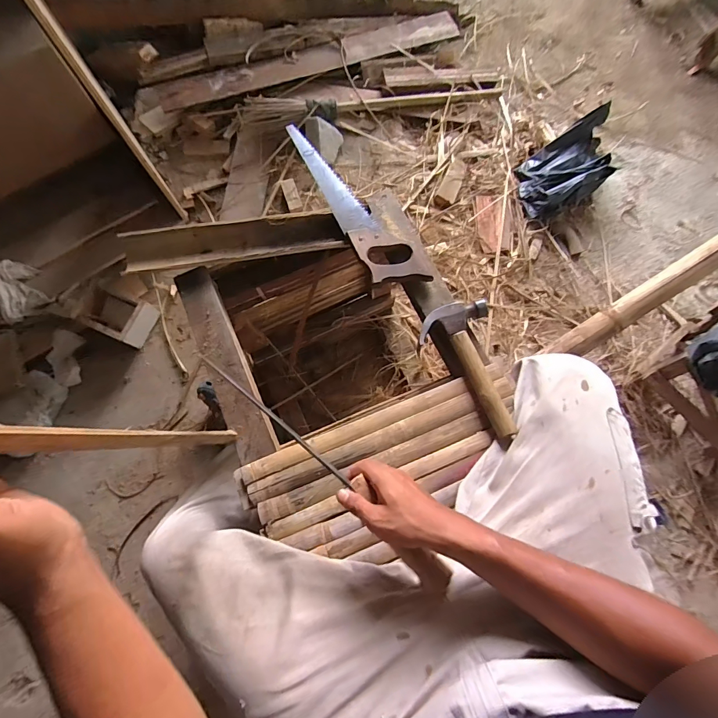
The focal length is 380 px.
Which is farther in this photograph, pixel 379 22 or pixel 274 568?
pixel 379 22

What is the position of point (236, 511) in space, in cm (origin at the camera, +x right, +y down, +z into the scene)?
(-20.2, 25.1, 63.2)

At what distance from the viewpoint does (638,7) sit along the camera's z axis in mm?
1522

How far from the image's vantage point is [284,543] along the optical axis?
1.702 feet

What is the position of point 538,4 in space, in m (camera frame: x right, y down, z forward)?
(0.700, -1.386, 1.502)

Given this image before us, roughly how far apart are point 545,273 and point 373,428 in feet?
3.009

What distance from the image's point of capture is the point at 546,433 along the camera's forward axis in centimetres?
49.3

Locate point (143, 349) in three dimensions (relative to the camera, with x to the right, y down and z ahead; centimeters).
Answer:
(-62.2, -2.8, 110.7)

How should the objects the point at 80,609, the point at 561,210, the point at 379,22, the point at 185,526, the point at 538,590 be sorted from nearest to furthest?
the point at 80,609, the point at 538,590, the point at 185,526, the point at 561,210, the point at 379,22

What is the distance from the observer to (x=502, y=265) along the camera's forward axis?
118.2cm

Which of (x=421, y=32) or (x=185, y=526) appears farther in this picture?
(x=421, y=32)

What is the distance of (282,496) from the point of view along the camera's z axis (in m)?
0.550

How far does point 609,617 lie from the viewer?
33.0 cm

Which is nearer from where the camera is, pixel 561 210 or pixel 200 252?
pixel 200 252

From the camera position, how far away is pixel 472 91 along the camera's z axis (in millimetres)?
1348

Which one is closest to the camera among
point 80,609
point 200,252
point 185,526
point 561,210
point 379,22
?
point 80,609

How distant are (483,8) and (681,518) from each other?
1870 mm

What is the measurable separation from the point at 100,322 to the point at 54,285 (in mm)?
221

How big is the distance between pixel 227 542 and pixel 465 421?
37.7cm

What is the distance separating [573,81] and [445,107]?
0.520m

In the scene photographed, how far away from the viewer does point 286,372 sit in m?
0.990

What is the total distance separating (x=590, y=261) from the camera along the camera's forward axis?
1.213 metres

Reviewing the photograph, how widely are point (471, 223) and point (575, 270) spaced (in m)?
0.353
